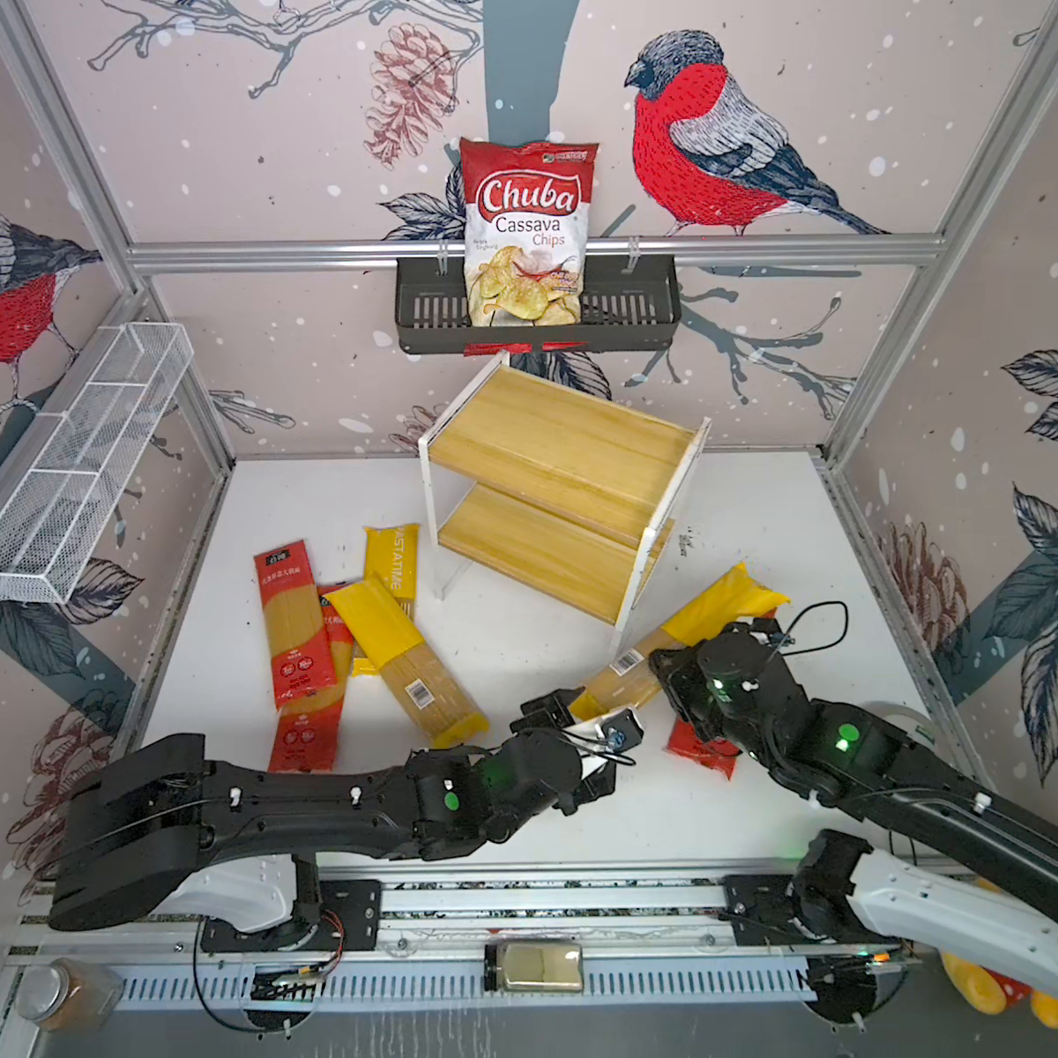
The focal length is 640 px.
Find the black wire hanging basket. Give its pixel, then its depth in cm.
(622, 300), 96.6 cm
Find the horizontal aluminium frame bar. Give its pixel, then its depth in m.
(781, 243), 0.942 m
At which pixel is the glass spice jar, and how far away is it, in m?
(59, 994), 0.614 m
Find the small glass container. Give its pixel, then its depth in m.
(510, 968), 0.679 m
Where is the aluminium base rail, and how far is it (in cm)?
(648, 942), 73.2 cm
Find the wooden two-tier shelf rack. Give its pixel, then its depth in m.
(563, 493), 0.737 m
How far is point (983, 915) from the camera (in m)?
0.54
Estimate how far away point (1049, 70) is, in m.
0.76
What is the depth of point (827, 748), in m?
0.54
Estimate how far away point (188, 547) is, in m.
1.17
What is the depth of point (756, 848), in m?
0.80
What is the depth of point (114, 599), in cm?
94.6
